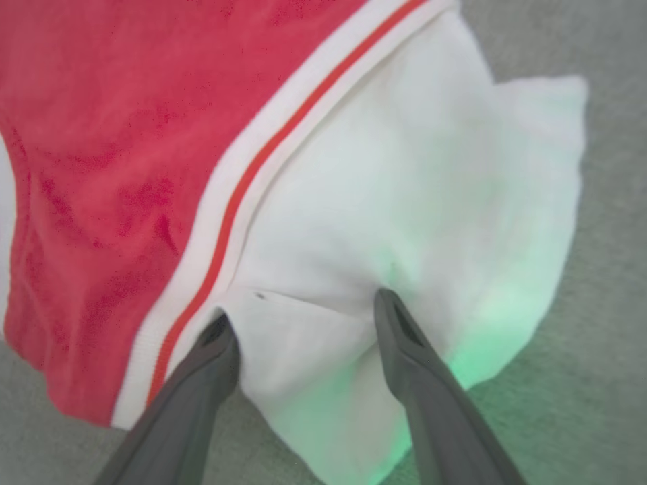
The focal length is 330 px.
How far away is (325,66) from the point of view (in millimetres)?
109

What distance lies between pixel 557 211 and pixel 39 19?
0.677 ft

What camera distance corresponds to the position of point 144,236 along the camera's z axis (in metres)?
0.115

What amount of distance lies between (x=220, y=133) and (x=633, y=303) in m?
0.141

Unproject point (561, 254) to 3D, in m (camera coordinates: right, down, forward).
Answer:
(0.072, 0.004, 0.104)

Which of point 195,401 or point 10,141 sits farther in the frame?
point 10,141

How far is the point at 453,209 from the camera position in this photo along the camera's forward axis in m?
0.107

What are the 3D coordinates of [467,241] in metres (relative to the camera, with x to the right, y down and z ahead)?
(0.044, 0.000, 0.105)

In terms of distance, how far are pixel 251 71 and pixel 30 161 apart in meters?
0.093

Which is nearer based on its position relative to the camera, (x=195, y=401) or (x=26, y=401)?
(x=195, y=401)

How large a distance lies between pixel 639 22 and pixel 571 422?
0.131 meters

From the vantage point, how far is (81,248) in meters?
0.115

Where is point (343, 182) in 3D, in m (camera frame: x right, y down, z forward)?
(0.006, -0.020, 0.110)

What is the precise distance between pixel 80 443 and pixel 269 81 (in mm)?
156

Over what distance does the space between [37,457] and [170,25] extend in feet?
0.596

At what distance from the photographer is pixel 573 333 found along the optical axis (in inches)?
4.08

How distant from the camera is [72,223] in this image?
0.383 ft

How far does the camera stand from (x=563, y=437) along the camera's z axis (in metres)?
0.103

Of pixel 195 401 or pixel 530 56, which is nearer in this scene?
pixel 195 401

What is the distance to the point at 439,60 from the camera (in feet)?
0.356

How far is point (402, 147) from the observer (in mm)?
110
